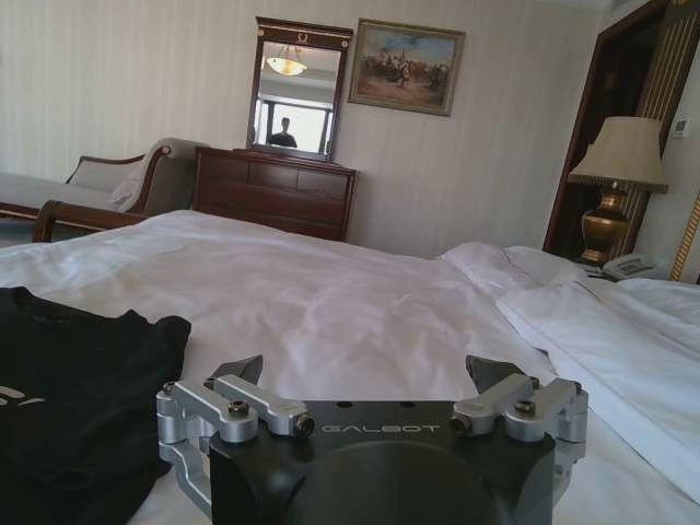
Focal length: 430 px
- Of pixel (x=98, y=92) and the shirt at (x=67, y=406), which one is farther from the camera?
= pixel (x=98, y=92)
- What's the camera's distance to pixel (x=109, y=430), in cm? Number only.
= 39.6
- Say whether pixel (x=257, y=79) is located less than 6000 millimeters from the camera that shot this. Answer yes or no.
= yes
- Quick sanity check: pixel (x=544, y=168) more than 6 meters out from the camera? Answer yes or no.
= no
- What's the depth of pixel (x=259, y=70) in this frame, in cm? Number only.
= 331.9
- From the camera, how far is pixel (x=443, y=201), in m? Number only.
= 3.452
